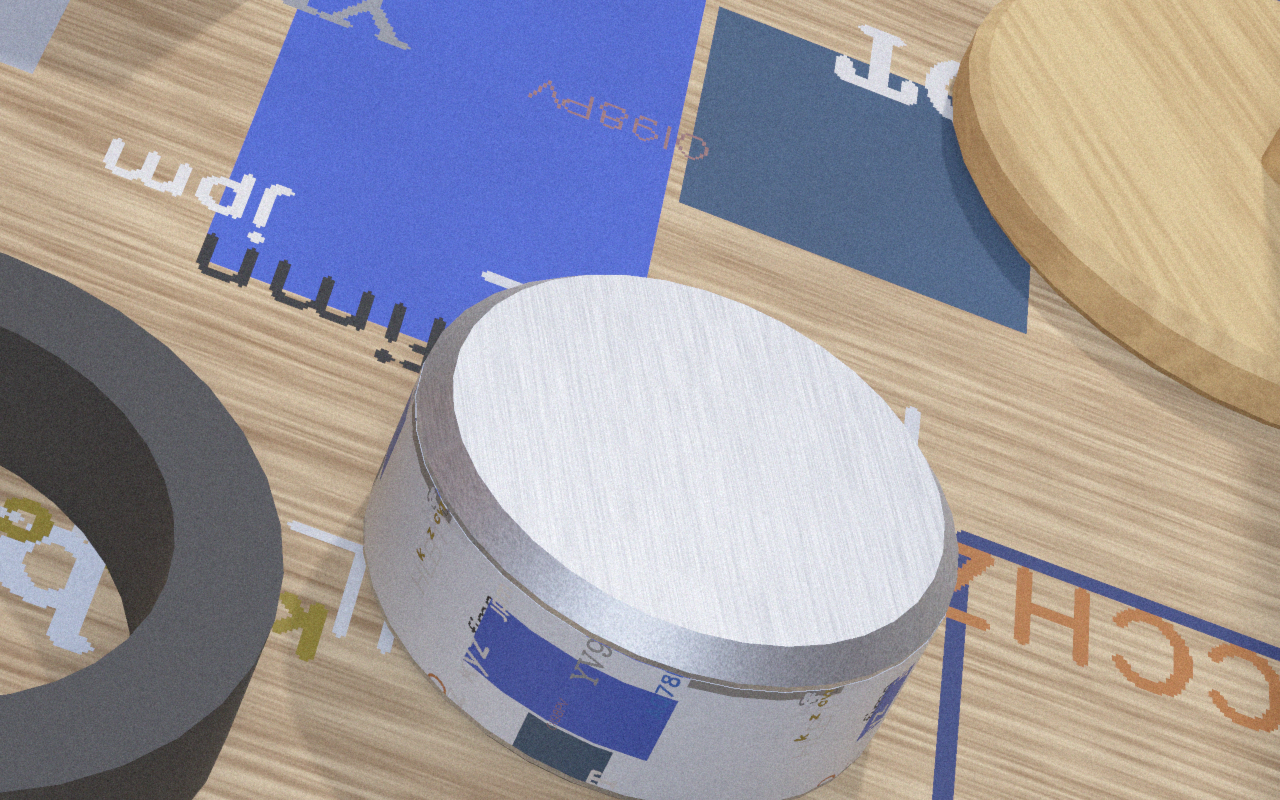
Input: Which would the camera see as farther away: pixel x=1235, y=545 or the can at x=657, y=541?
Output: pixel x=1235, y=545
Input: Say which is more distant from the camera: pixel x=912, y=519 or pixel x=918, y=440.
Output: pixel x=918, y=440
Input: Determine the distance from pixel x=918, y=440 to the can at x=657, y=541. Roughly is fine.
Output: 109 mm
Input: I'm checking: pixel x=4, y=595 further than 300 mm from the camera? (Y/N)
Output: Y
